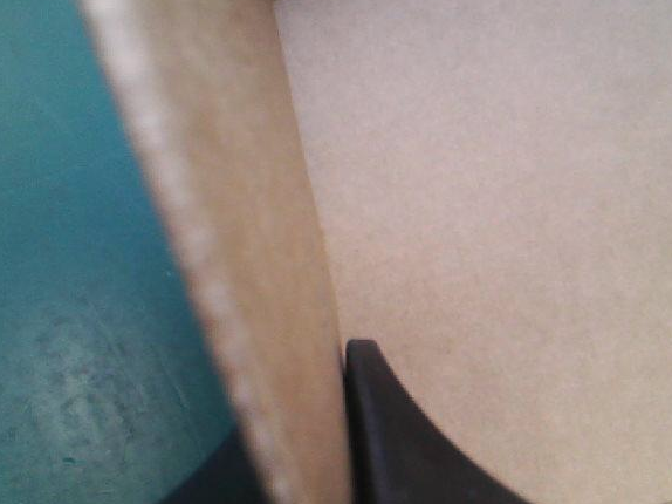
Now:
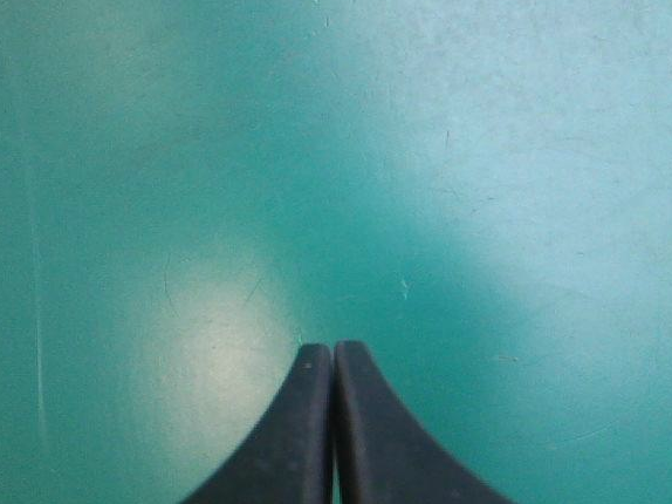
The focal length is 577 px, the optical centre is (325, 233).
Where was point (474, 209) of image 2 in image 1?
out of view
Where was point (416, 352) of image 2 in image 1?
out of view
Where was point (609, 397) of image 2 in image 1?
out of view
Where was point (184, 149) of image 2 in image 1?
out of view
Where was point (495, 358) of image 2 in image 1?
out of view
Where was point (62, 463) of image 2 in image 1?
out of view
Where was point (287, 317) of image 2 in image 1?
out of view
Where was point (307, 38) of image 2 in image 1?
out of view
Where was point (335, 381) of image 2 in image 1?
on the gripper
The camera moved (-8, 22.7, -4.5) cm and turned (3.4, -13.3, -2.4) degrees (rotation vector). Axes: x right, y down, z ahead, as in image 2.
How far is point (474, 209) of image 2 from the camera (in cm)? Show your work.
Same point in image 1: out of view, so can't triangulate
Depth by eye ≈ 25.3 cm
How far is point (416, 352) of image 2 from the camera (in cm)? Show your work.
Same point in image 1: out of view, so can't triangulate
Depth by eye ≈ 25.7 cm
